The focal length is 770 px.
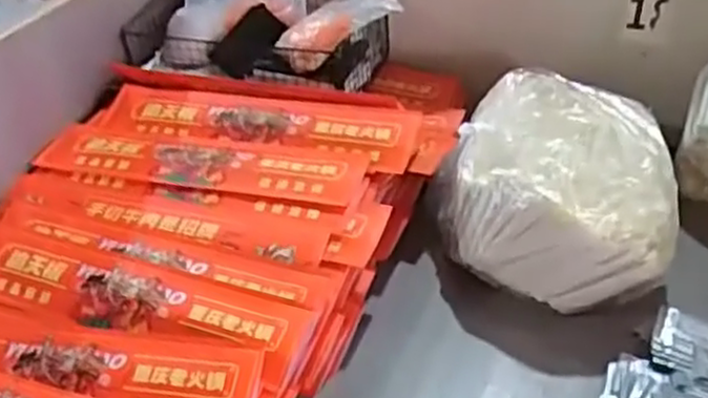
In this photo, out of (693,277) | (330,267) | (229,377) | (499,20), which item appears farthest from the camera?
(499,20)

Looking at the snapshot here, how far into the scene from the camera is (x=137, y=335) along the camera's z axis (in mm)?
607

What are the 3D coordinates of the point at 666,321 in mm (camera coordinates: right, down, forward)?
(255, 101, 631)

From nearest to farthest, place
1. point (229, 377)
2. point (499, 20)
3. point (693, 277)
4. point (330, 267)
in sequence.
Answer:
point (229, 377)
point (330, 267)
point (693, 277)
point (499, 20)

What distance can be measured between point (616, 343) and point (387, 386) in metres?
0.197

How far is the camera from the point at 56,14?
0.789 meters

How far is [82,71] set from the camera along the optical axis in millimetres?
822

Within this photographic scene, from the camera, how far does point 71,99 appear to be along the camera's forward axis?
0.812m

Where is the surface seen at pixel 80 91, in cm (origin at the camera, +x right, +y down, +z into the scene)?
(-29.5, -11.5, 82.3)

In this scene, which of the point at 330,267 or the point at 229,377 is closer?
the point at 229,377

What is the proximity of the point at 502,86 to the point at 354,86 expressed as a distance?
15.5 cm

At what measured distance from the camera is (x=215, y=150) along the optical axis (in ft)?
2.429

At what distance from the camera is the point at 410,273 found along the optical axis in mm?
718

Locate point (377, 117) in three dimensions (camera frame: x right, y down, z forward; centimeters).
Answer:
(2.2, -7.8, 73.2)

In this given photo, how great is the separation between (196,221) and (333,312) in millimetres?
153

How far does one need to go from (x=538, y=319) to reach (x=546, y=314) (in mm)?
11

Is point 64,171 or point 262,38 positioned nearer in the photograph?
point 64,171

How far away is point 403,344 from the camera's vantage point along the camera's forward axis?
641 millimetres

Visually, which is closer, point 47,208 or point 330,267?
point 330,267

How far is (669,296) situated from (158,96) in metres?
0.544

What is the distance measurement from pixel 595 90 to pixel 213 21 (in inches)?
16.74

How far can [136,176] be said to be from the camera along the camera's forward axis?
730 millimetres

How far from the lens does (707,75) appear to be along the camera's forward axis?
78.0 centimetres
